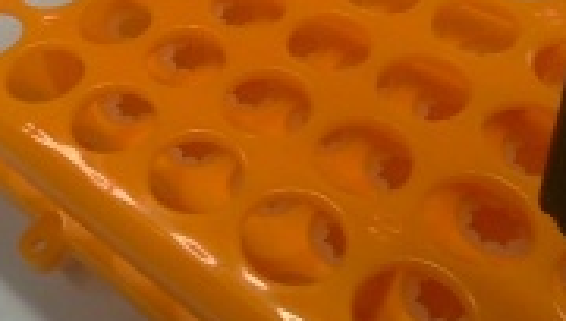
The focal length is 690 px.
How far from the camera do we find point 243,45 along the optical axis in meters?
0.150

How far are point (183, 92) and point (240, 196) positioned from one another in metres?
0.029

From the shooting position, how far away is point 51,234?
15.5 cm

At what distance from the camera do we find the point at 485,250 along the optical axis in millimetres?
126

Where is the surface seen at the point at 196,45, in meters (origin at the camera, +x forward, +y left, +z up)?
(0.154, 0.020, 0.026)

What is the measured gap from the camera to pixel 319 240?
0.128m

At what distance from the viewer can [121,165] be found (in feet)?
0.424

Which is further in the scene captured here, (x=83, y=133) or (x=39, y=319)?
(x=39, y=319)

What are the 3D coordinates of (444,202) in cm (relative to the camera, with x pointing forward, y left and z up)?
(13.1, -2.8, -0.7)

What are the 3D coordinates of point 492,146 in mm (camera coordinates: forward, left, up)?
(137, -38, 3)

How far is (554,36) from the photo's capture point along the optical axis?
153 millimetres

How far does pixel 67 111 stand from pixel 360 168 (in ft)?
0.196

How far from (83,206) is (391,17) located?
0.079 metres

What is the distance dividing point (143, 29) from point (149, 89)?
2.5 centimetres

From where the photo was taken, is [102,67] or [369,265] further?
[102,67]

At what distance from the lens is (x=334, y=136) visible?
0.139m

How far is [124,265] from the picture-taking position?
0.148 metres

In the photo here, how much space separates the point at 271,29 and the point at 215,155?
0.114 feet

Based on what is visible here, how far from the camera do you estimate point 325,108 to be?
14.0 centimetres

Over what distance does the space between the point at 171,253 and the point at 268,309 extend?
2.0cm

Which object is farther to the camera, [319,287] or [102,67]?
[102,67]
